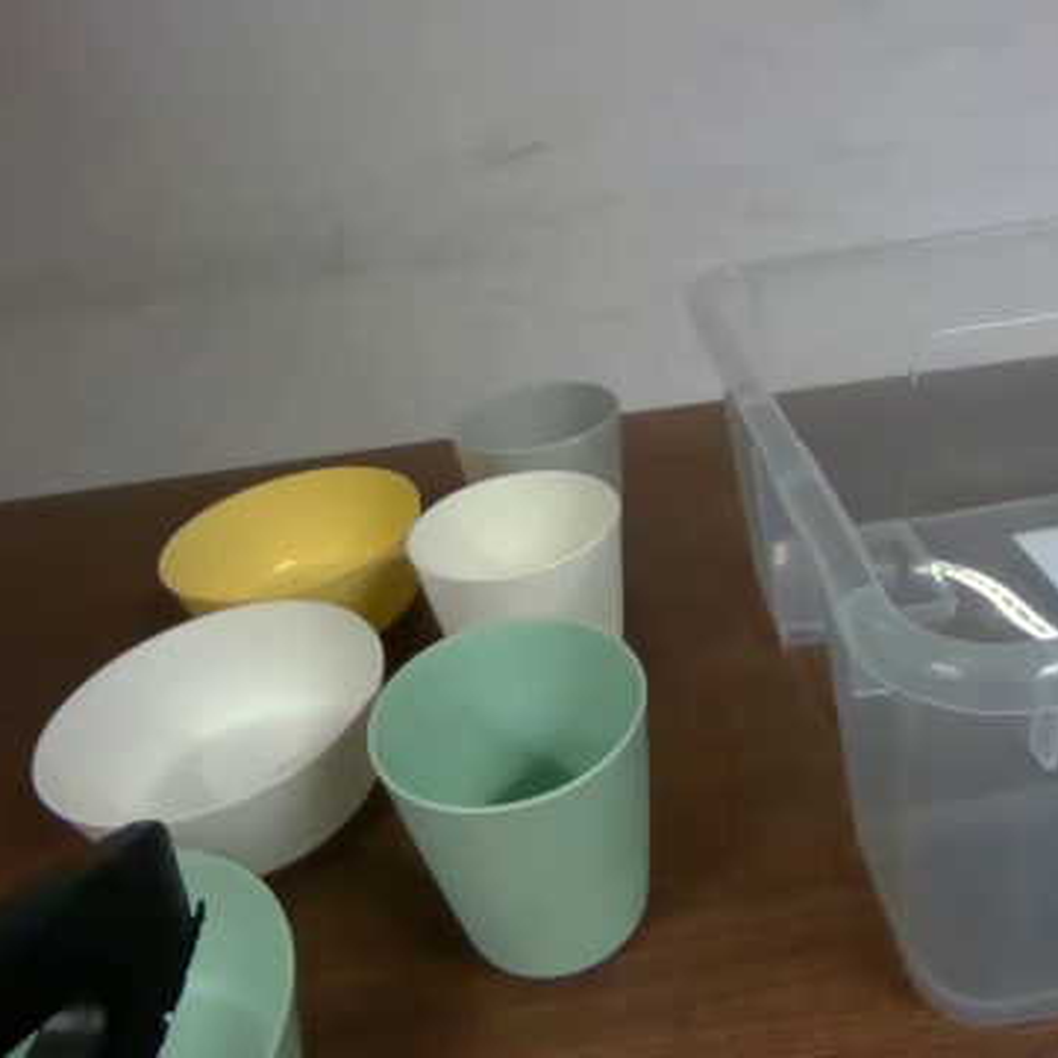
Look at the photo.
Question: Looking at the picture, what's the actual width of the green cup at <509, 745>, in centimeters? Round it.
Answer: 6 centimeters

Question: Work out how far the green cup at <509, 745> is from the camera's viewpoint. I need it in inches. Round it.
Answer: 12 inches

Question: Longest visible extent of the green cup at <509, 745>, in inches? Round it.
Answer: 4 inches

